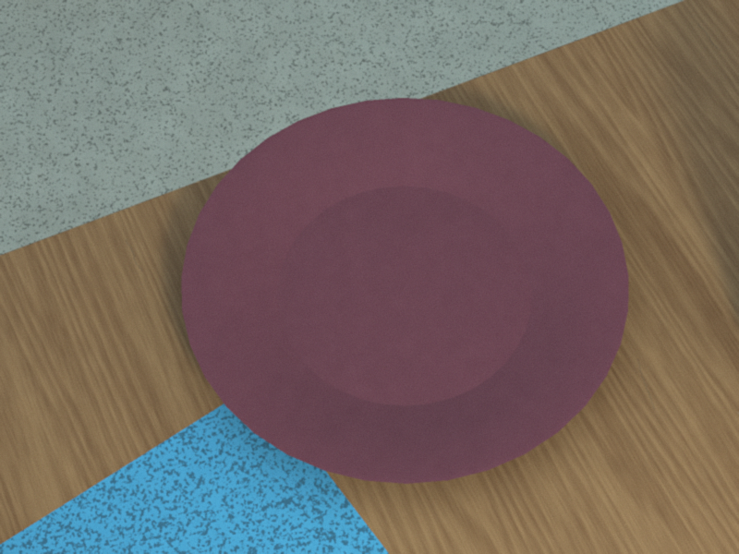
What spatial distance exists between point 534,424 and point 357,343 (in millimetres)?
115

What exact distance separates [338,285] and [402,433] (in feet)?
0.347

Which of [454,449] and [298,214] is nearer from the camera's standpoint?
[454,449]

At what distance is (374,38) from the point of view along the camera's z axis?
226.0 cm

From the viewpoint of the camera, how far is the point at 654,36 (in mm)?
1053

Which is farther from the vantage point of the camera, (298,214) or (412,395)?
(298,214)

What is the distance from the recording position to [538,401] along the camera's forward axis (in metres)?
0.903

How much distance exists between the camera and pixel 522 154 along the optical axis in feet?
3.236

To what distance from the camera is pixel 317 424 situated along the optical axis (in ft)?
2.951

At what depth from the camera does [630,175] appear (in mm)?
997

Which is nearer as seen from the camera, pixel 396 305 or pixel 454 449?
pixel 454 449

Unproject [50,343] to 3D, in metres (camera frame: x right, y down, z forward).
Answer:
(-0.186, 0.039, 0.943)

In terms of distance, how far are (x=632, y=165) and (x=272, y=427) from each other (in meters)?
0.285

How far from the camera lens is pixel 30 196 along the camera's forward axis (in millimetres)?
2132

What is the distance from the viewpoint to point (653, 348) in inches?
36.83

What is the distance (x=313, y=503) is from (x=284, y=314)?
0.119 metres

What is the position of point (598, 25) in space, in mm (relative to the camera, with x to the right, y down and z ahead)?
(320, -352, 2266)
